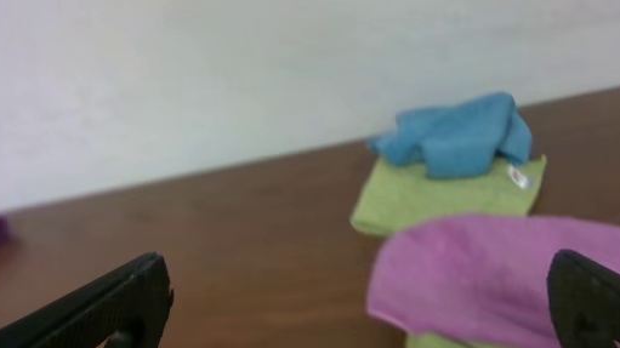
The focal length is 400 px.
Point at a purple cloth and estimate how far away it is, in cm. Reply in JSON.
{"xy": [460, 271], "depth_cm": 33.1}
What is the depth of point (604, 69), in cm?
63.5
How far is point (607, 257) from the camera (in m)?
0.28
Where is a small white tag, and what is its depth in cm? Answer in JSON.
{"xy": [522, 181], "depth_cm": 45.7}
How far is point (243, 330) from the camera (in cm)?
35.7
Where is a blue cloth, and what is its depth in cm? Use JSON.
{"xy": [451, 138], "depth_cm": 49.1}
